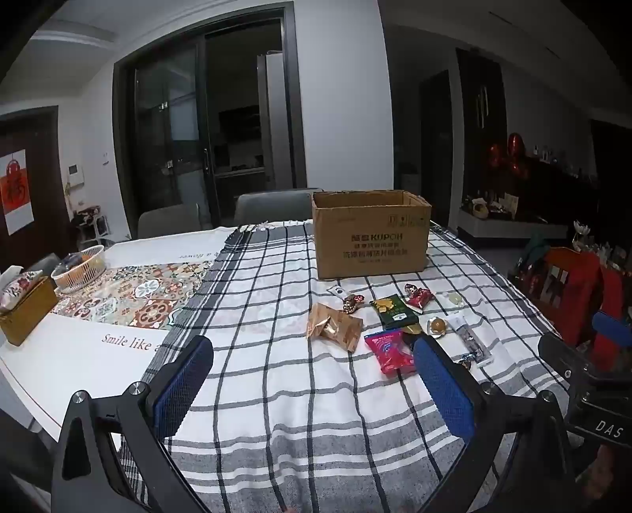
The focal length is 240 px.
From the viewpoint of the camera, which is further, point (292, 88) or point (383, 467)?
point (292, 88)

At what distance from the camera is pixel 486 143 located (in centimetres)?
190.7

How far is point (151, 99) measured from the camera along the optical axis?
1.269m

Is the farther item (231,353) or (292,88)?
(292,88)

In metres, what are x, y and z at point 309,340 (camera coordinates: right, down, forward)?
(-0.005, 0.106, 0.346)

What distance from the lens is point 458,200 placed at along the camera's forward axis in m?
2.382

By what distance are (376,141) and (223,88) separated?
118.04 inches

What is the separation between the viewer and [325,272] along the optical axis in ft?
1.619

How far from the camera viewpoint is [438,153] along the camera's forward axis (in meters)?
2.689

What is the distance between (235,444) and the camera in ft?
0.660

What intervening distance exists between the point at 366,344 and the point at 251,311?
0.209m

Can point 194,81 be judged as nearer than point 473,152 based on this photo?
Yes

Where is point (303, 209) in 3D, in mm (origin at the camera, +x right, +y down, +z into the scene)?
(-39, -227, 923)

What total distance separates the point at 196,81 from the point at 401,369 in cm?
203.4

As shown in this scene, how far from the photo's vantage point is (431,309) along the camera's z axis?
38.6cm

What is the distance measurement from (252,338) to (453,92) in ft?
10.210

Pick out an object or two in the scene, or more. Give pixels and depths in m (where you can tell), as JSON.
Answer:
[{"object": "pink packet", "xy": [389, 351], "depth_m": 0.282}, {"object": "tissue box", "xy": [24, 304]}, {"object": "white basket", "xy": [79, 268]}, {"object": "open cardboard box", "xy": [370, 237], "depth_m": 0.455}]

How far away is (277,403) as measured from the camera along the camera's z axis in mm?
252
